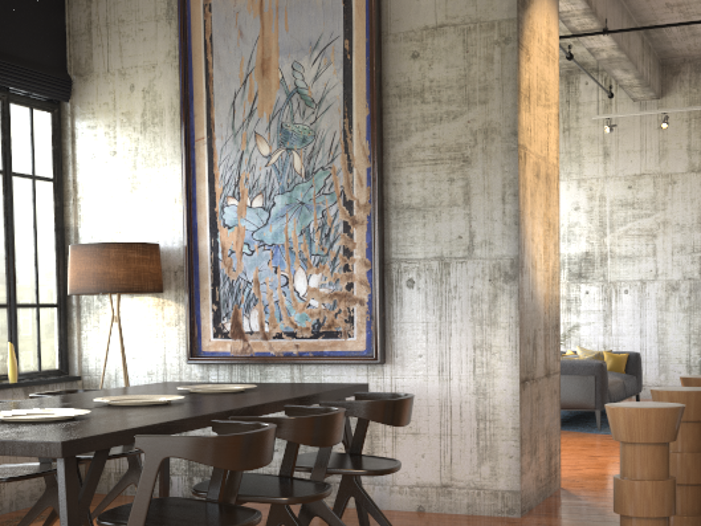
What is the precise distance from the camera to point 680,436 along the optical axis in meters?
7.46

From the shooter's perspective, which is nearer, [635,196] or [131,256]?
[131,256]

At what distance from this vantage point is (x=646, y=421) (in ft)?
20.5

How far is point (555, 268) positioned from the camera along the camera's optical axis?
9.72 metres

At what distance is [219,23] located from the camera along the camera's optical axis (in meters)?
9.29

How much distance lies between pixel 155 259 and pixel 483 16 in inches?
118

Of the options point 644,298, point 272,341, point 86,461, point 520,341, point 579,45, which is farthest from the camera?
point 644,298

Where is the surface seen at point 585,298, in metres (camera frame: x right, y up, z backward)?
(3.76, -0.60, -19.43)

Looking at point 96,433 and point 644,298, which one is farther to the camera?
point 644,298

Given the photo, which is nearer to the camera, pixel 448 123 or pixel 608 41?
pixel 448 123

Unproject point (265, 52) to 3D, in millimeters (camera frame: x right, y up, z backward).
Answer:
(-656, 1598, -9150)

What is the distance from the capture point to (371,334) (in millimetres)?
8779

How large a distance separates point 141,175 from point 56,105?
947 mm

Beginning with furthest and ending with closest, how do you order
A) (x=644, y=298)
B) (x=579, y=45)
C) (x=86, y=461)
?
(x=644, y=298) → (x=579, y=45) → (x=86, y=461)

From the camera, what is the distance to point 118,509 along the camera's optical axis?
5.30 meters

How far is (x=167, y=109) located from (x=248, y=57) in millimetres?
821

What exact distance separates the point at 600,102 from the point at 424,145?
11367 millimetres

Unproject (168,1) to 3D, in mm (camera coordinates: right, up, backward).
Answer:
(-1455, 2073, -9528)

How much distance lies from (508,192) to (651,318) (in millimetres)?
11225

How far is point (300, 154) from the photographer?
9.02 metres

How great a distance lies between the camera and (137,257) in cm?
890

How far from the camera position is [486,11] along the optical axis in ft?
28.3

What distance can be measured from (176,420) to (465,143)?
3.85 m
